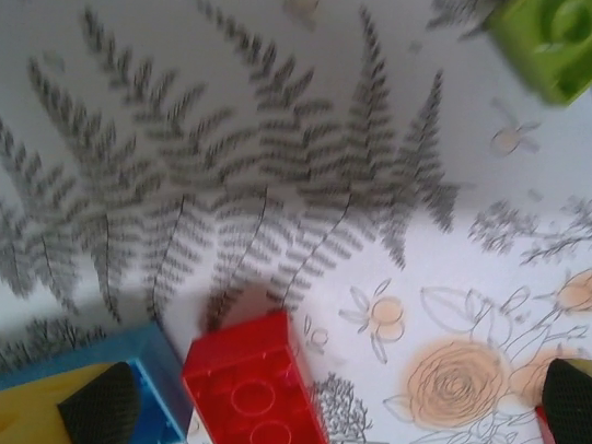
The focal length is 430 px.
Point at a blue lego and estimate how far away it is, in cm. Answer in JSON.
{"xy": [143, 347], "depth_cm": 12.2}
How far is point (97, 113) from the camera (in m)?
0.12
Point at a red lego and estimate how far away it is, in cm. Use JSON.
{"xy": [245, 376], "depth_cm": 12.4}
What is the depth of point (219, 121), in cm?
12.1
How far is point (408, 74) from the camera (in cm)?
12.3
